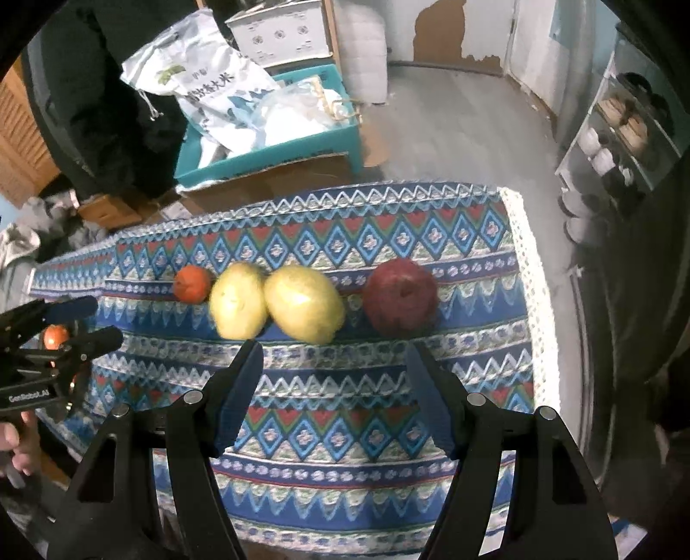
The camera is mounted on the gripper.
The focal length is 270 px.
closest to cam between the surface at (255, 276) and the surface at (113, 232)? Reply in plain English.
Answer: In the comparison between the surface at (255, 276) and the surface at (113, 232), the closer to the camera is the surface at (255, 276).
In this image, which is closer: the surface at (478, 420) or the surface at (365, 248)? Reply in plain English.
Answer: Checking the surface at (478, 420) against the surface at (365, 248), the one with less depth is the surface at (478, 420).
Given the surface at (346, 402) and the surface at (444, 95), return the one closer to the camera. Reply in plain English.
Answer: For the surface at (346, 402) versus the surface at (444, 95), closer to the camera is the surface at (346, 402).
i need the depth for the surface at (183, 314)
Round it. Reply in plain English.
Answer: Along the camera's viewing axis, the surface at (183, 314) is 12 inches out.
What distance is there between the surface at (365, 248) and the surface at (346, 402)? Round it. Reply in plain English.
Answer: Straight-line distance, the surface at (365, 248) to the surface at (346, 402): 6 inches.
